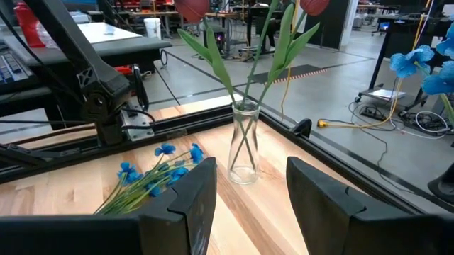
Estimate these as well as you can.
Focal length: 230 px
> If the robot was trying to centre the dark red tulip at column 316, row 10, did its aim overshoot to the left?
yes
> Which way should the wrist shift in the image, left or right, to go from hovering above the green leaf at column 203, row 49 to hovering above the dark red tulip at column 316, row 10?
right
